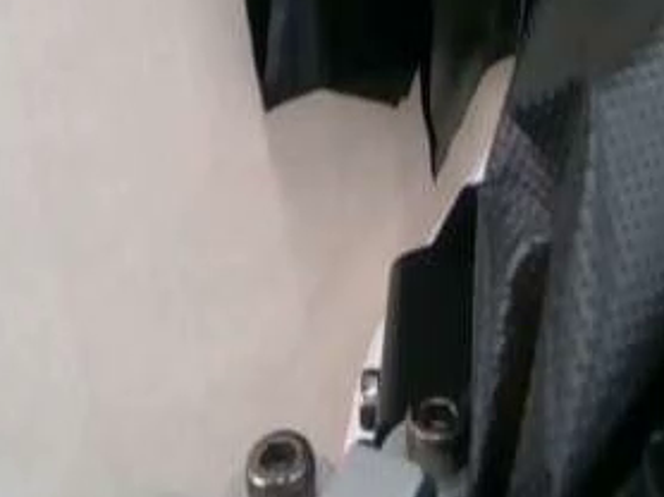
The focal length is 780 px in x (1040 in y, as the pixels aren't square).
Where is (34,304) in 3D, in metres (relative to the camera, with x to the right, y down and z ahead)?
(-0.130, 0.018, 0.362)

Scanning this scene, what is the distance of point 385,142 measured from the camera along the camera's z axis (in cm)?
37.1

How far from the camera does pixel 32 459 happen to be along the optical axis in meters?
0.386

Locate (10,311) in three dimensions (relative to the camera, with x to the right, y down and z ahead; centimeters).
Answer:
(-13.9, 2.1, 36.1)

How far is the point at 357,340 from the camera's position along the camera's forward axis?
40.0 centimetres

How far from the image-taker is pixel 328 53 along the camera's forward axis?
0.323m

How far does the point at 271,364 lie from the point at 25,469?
0.119 meters

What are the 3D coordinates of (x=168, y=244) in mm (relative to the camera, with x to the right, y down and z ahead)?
(-73, -1, 365)

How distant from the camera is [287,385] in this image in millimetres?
401

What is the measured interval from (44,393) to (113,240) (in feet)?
0.215

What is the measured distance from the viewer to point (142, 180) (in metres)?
0.353

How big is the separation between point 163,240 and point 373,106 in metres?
0.106

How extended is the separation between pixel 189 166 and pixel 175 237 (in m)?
0.027

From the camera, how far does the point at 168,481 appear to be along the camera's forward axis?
40.4 centimetres

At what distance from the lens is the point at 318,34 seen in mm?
318

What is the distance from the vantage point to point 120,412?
387 millimetres
